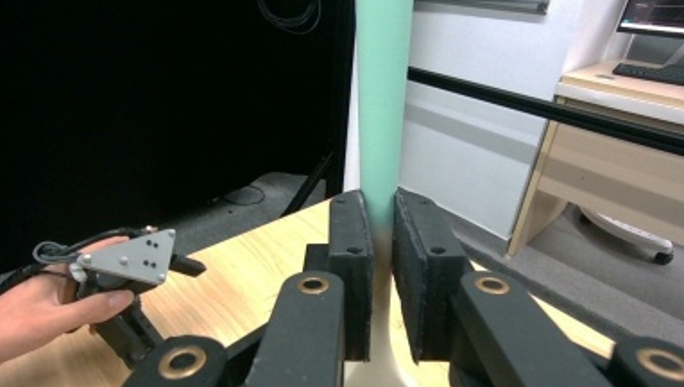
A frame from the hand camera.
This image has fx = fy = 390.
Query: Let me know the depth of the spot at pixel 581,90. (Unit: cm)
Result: Looks like 120.8cm.
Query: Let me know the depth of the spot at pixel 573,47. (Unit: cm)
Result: Looks like 122.5cm.
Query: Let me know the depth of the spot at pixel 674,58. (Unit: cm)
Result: Looks like 153.9cm.
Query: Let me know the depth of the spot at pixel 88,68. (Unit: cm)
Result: Looks like 124.2cm.
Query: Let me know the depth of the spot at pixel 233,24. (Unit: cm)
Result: Looks like 150.2cm.
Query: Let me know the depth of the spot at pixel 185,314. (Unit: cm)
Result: Looks like 48.6cm.
